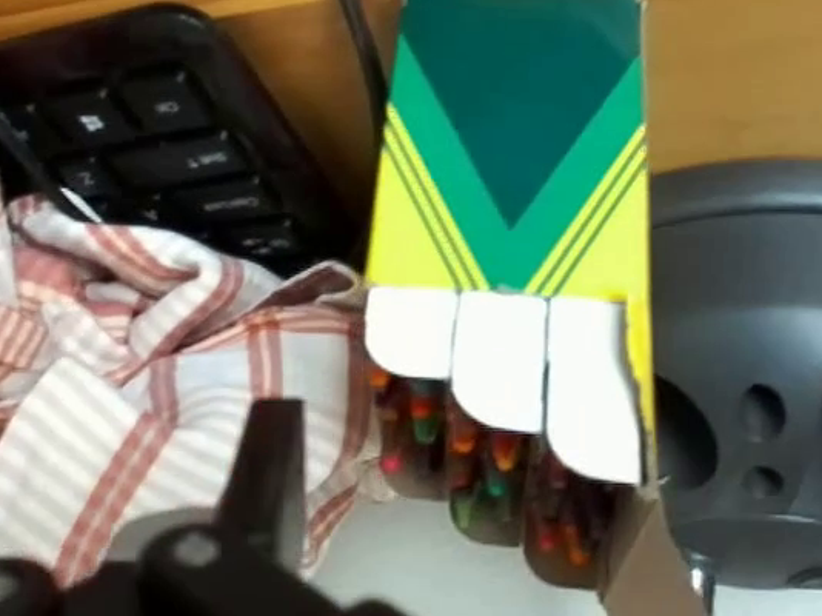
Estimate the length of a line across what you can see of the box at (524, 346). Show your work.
Real size: about 5.4 cm
Endpoints: (379, 369), (649, 328)
Size in pixels = sqrt((649 - 379)^2 + (369 - 328)^2) = 273 px
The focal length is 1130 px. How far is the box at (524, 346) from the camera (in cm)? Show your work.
Depth = focal length * real size / size in pixels = 1130 * 5.4 / 273 = 22.4 cm
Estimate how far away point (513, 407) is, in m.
0.220
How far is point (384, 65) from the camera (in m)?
0.291
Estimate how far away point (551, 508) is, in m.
0.239
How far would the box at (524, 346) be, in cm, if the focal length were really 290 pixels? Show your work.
Depth = focal length * real size / size in pixels = 290 * 5.4 / 273 = 5.7 cm
